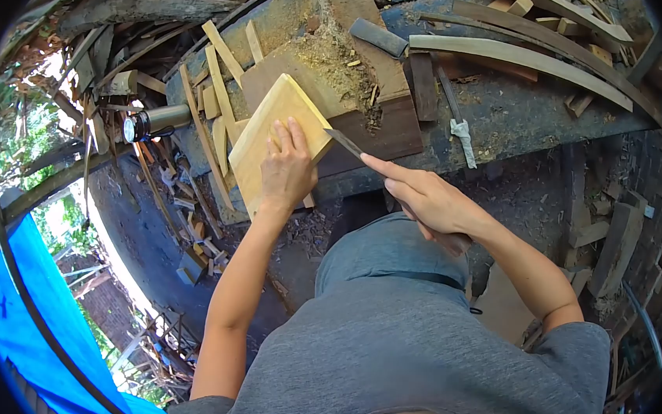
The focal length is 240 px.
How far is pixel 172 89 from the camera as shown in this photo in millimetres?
672

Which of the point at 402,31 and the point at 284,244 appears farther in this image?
the point at 284,244

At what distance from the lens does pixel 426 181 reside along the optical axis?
0.865 ft

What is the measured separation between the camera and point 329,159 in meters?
0.630

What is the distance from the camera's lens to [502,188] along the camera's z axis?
1047 mm

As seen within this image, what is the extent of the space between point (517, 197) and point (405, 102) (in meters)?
1.111

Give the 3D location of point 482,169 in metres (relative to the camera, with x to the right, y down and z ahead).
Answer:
(0.757, -0.187, 1.024)

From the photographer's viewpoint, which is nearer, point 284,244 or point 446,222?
point 446,222

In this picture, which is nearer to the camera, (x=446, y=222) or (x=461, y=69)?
(x=446, y=222)

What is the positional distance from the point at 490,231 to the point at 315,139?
285mm

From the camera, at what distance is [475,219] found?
0.235 metres

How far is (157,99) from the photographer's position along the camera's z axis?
48.81 inches

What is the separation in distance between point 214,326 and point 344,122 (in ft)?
1.347

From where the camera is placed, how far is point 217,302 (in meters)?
0.296

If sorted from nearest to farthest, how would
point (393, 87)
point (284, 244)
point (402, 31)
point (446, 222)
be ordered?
1. point (446, 222)
2. point (393, 87)
3. point (402, 31)
4. point (284, 244)

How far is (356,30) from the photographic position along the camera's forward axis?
0.330 meters

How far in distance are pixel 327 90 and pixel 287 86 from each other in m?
0.073

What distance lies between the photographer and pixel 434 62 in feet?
1.470

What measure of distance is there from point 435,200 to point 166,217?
63.58 inches

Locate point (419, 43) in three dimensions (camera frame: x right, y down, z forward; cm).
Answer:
(18.0, -33.5, 38.5)

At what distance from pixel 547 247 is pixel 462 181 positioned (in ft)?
2.732

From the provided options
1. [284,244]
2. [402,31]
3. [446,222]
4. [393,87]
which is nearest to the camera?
[446,222]

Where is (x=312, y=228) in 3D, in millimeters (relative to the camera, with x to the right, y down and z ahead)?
(-123, 139, 1559)
